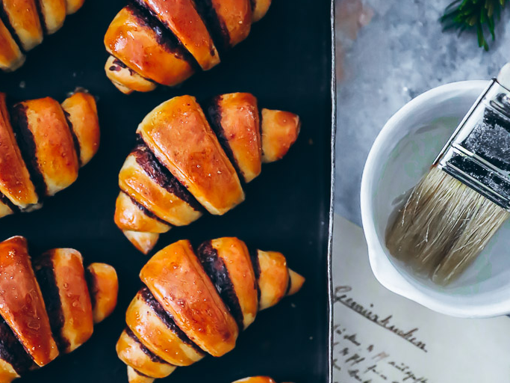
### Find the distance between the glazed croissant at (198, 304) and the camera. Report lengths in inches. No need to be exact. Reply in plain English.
Close to 21 inches.

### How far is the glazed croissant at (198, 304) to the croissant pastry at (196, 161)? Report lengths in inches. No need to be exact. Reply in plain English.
3 inches

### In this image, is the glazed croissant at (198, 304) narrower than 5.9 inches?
Yes.

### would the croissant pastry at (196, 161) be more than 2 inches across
Yes.

